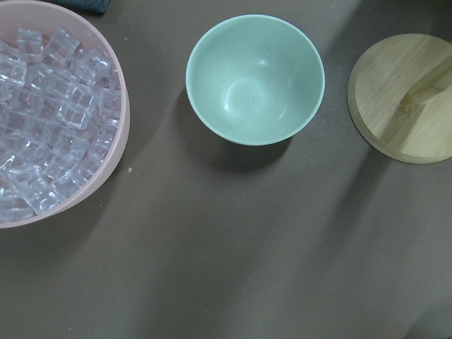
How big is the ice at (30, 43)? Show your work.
Real size ≈ 3.0 cm
Edge pixels: (30, 30), (30, 61)
Apparent size = 61 - 30 = 31 px
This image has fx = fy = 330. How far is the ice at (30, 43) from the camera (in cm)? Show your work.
Depth = focal length * real size / apparent size = 330 * 3.0 / 31 = 31.9 cm
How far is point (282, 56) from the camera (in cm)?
34.9
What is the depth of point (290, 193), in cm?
35.3
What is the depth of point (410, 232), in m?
0.345
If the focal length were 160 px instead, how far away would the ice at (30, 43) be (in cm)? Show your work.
Depth = focal length * real size / apparent size = 160 * 3.0 / 31 = 15.5 cm
